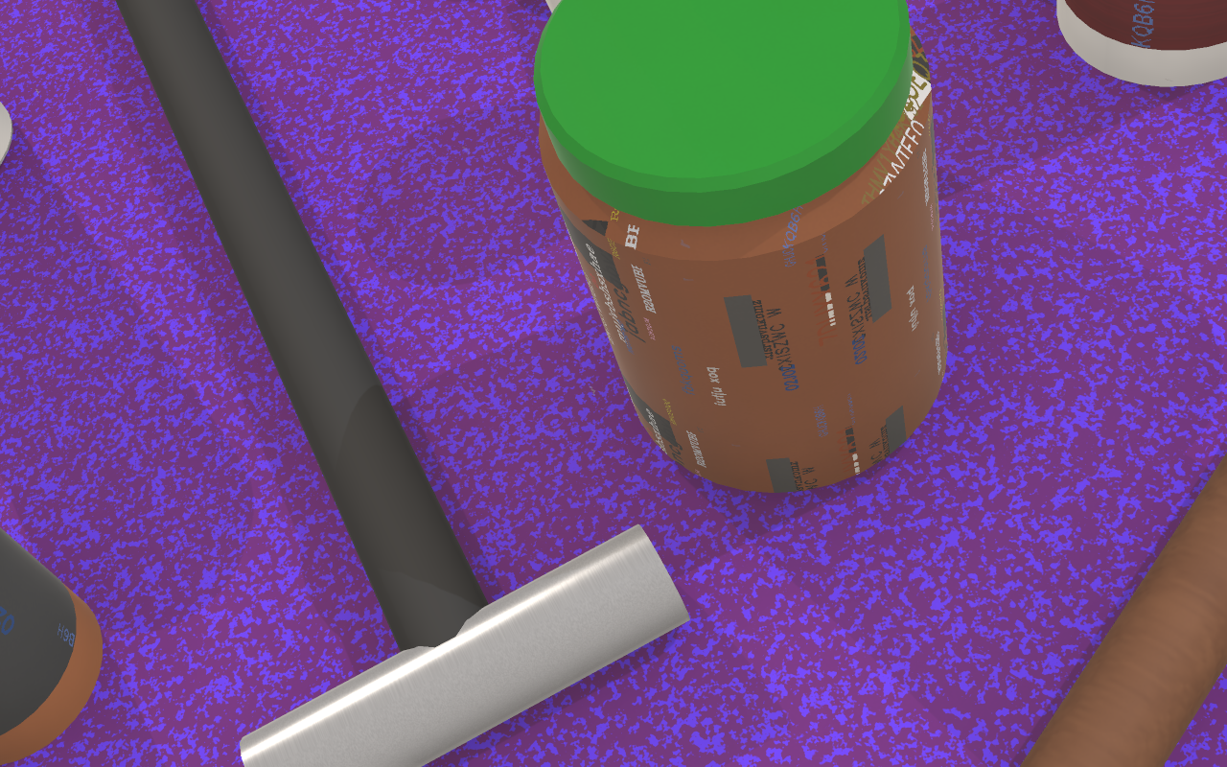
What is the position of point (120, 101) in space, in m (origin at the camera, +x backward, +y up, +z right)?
(-0.553, 0.098, -0.171)

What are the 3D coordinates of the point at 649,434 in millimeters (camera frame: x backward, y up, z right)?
(-428, -14, 10)

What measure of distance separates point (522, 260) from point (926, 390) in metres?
0.13

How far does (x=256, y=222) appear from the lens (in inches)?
18.63

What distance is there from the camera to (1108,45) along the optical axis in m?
0.46

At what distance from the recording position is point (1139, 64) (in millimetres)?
458

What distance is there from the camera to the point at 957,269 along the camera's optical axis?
17.44 inches

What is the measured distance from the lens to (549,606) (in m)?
0.38

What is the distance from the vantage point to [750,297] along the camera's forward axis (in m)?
0.34

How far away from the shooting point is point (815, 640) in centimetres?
39.3

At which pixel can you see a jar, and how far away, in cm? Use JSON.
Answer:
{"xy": [753, 223], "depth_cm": 32.5}

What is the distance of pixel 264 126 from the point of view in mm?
532

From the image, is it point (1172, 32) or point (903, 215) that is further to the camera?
point (1172, 32)

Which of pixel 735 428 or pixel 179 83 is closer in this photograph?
pixel 735 428

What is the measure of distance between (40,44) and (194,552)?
0.23 meters

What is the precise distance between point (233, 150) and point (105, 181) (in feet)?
0.22

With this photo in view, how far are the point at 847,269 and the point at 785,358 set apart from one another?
1.12 inches

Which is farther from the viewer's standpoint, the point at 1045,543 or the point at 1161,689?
the point at 1045,543
